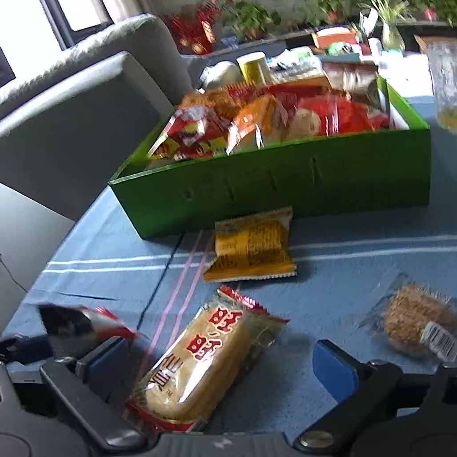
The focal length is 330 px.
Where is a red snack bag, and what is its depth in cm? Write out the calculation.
Pixel: (230, 330)
Endpoints: (177, 339), (232, 384)
Span in pixels = sqrt((232 - 177)**2 + (384 - 339)**2) = 71 px
Real span ~ 4.2 cm
Depth = focal length * real span / span in pixels = 330 * 4.2 / 71 = 19.5 cm
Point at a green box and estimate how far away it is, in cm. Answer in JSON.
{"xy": [383, 169], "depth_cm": 22.3}
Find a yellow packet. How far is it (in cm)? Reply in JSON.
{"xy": [252, 243], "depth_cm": 24.2}
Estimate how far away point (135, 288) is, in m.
0.28
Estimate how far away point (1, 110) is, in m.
0.63
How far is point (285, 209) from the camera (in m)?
0.27
